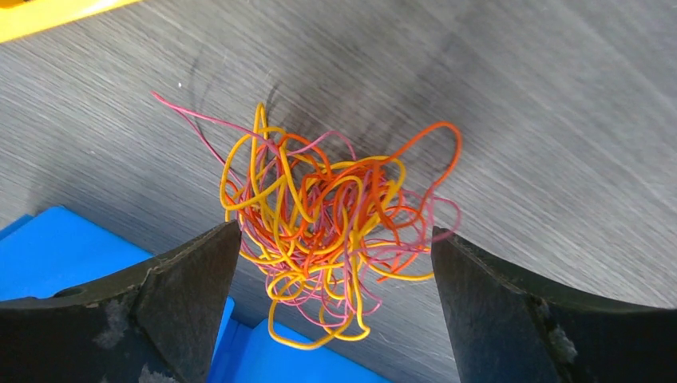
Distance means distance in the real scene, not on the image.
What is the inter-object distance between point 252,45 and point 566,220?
0.623ft

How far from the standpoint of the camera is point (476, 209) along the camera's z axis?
0.635ft

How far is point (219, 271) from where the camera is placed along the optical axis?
12.8 centimetres

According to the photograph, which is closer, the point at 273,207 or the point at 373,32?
the point at 373,32

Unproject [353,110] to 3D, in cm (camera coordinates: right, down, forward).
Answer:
(0.6, -4.0, 16.8)

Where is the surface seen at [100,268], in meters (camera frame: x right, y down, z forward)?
(-0.141, 0.045, 0.201)

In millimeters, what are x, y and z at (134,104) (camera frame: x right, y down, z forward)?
(-105, -45, 175)

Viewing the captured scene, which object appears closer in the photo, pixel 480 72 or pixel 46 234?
pixel 480 72

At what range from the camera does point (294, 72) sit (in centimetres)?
16.1

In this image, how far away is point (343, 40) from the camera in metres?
0.152

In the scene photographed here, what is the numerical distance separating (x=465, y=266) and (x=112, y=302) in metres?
0.094

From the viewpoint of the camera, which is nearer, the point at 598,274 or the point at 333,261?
the point at 333,261

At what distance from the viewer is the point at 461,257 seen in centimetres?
11.3

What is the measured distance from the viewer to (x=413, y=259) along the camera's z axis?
0.204m

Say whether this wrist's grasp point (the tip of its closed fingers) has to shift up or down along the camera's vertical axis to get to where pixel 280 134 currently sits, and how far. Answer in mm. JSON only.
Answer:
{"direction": "up", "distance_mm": 47}

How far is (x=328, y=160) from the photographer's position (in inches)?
7.21

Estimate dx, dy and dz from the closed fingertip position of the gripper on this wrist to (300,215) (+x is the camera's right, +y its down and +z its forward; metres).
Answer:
(-0.017, -0.005, 0.021)

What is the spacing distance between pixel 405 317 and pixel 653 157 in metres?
0.170

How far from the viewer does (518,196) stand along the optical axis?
0.187 metres

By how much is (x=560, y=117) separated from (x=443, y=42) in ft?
0.223

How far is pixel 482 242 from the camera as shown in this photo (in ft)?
0.673

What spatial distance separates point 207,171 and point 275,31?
0.086 metres

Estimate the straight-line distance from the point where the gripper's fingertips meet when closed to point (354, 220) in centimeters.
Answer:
1.4

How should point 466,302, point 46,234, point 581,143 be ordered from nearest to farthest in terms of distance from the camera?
point 466,302 < point 581,143 < point 46,234

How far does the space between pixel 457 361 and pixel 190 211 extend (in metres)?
0.167

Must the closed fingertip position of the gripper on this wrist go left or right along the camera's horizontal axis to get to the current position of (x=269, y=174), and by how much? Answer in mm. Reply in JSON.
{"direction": "left", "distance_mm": 35}

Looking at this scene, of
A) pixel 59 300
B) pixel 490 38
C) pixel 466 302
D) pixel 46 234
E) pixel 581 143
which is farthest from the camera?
pixel 46 234
